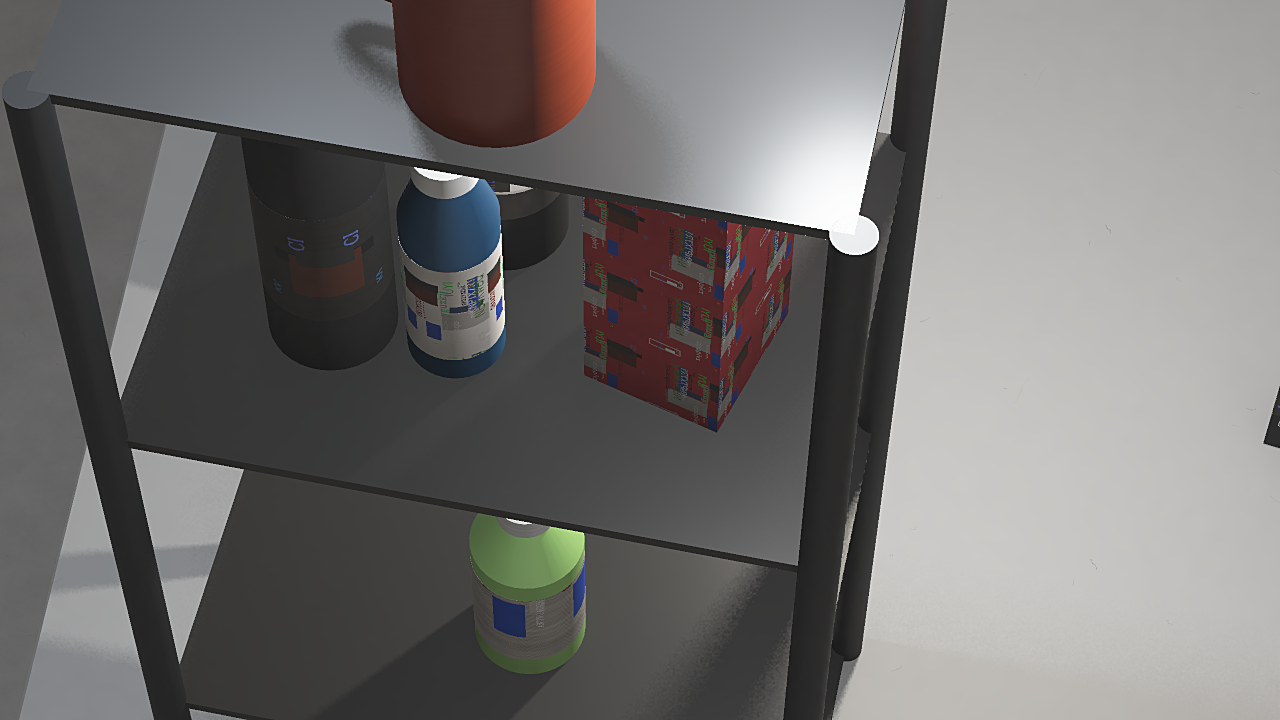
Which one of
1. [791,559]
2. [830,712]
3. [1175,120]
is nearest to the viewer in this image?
[791,559]

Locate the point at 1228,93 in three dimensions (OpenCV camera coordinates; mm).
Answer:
(401, -182, 2244)

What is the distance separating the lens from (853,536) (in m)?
1.876

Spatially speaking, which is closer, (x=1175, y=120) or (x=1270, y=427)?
(x=1270, y=427)

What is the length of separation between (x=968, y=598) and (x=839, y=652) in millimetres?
92

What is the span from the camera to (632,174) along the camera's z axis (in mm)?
1256

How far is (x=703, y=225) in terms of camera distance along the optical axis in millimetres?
1363

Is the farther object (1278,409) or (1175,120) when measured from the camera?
(1175,120)

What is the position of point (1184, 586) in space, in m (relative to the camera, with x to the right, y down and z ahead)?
(0.335, 0.140, 2.027)

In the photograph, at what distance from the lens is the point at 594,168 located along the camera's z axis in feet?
4.124

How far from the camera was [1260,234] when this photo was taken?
7.145 ft

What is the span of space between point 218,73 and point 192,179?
924 millimetres

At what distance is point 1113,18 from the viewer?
2.281 m

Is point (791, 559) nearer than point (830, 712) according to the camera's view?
Yes

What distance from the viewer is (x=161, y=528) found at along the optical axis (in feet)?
6.706

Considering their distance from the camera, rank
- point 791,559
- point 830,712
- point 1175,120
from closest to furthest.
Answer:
point 791,559 → point 830,712 → point 1175,120

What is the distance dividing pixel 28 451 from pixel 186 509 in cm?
99.8

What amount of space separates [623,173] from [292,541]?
0.545 metres

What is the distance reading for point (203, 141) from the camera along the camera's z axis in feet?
7.263

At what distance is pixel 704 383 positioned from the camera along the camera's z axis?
1458 millimetres

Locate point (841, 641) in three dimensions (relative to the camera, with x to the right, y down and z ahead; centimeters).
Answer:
(12.1, 16.9, 197.7)

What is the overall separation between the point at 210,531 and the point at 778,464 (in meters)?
0.657

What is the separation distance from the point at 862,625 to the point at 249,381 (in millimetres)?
579
